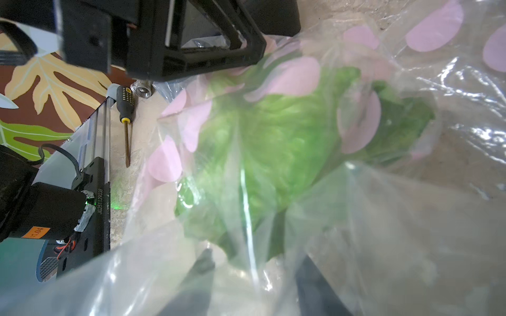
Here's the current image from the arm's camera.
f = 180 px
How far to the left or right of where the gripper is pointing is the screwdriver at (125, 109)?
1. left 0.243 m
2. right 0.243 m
1
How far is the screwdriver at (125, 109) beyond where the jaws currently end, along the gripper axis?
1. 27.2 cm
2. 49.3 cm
1
